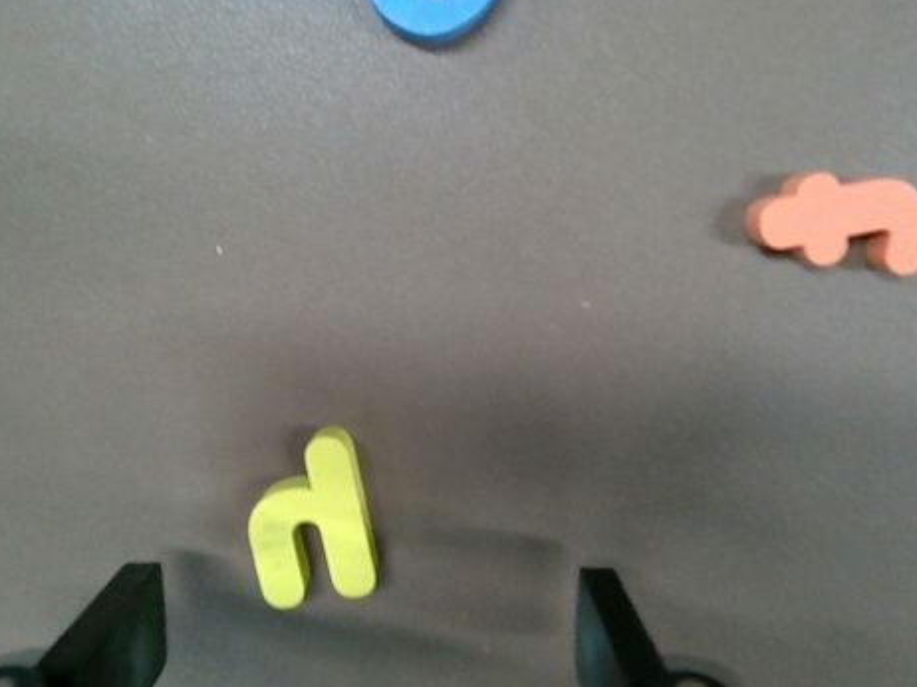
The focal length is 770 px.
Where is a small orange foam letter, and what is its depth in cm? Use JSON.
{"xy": [816, 211], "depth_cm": 13.7}
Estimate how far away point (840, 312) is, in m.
0.147
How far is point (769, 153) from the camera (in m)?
0.144
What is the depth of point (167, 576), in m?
0.161
